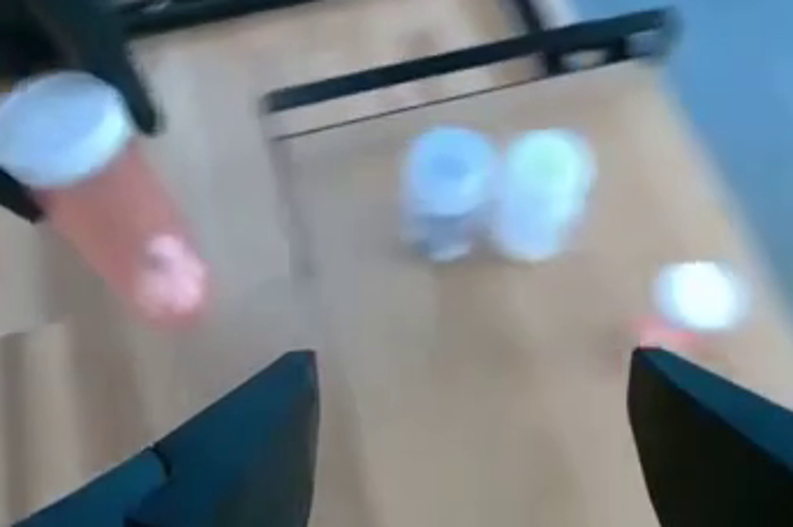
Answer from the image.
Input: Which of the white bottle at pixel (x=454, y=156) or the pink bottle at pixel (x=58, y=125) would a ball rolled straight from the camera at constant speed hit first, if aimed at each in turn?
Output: The pink bottle
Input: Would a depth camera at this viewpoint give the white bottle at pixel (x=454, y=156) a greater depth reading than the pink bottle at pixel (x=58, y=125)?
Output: Yes
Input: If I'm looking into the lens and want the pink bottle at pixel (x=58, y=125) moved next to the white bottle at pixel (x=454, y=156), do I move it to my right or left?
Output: Left
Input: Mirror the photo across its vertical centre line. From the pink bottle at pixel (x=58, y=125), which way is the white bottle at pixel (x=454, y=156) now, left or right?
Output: Left
